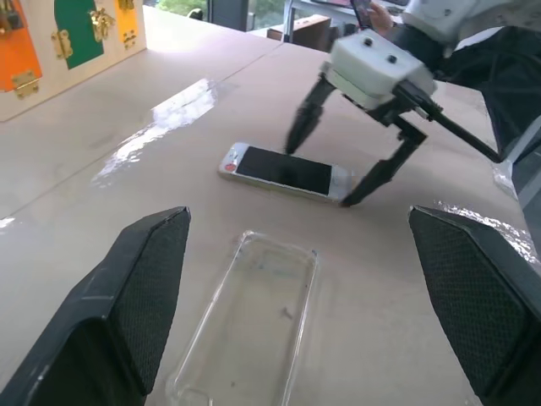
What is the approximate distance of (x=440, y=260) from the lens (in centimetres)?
8.3

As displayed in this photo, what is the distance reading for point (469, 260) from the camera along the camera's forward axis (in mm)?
71

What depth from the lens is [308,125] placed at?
30.7 cm

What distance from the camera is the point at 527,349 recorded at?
2.24 inches

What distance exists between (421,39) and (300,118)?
0.113 m

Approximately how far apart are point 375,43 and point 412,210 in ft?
0.554

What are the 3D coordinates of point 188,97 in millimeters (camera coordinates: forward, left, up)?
(435, 108, 139)

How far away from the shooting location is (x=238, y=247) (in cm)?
24.8

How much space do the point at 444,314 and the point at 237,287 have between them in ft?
0.528

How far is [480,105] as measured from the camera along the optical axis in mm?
560

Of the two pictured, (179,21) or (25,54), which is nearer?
(25,54)

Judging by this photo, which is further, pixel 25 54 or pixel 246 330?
pixel 25 54

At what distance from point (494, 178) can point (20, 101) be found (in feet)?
1.727

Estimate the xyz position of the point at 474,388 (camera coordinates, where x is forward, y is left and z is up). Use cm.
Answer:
(6.8, -4.2, -3.8)

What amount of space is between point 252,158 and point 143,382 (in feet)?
0.910

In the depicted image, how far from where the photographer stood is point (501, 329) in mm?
61

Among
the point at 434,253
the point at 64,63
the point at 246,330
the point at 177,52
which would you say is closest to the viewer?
the point at 434,253

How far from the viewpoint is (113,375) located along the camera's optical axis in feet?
0.197

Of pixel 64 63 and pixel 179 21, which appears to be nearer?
pixel 64 63

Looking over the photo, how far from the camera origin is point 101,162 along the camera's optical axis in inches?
12.12

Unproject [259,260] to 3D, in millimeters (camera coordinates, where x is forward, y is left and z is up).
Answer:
(243, 8, -41)

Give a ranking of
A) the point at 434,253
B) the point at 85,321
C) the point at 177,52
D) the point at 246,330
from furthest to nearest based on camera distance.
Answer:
the point at 177,52 → the point at 246,330 → the point at 434,253 → the point at 85,321

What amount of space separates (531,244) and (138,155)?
0.372 meters
